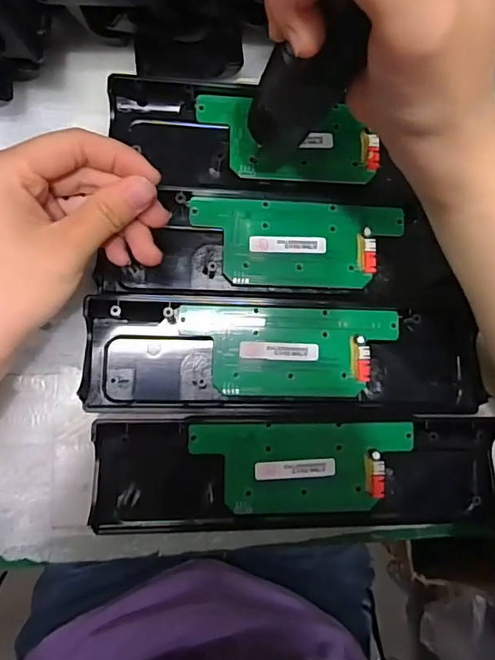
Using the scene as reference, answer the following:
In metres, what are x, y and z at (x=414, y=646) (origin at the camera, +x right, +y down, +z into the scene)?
(0.354, 0.668, 1.069)

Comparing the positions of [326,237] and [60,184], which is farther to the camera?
[326,237]

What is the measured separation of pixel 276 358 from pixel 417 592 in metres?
1.000

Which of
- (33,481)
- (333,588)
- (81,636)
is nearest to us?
(33,481)

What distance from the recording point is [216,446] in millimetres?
297

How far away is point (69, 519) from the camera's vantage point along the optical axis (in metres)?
0.299

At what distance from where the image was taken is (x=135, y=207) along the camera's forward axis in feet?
0.782

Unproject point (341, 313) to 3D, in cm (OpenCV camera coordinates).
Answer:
(6.0, -1.1, 31.1)

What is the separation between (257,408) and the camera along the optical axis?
310 millimetres

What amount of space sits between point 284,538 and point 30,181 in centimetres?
24.9

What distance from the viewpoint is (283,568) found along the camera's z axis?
0.468 meters

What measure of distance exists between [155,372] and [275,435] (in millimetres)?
83

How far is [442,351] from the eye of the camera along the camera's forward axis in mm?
325

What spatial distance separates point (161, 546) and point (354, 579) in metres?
0.264

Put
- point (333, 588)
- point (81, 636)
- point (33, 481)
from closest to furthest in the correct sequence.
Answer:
point (33, 481)
point (81, 636)
point (333, 588)

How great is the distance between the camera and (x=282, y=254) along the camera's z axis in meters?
0.310

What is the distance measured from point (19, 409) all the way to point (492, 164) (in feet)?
0.911

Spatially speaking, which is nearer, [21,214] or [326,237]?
[21,214]

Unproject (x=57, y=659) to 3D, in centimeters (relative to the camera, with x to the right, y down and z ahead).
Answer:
(-14.9, 25.8, 40.3)

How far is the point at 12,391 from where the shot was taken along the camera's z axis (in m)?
0.295

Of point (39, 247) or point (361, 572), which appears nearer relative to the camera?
point (39, 247)

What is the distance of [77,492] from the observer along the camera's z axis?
0.299 m

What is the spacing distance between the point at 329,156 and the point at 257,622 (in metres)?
0.350
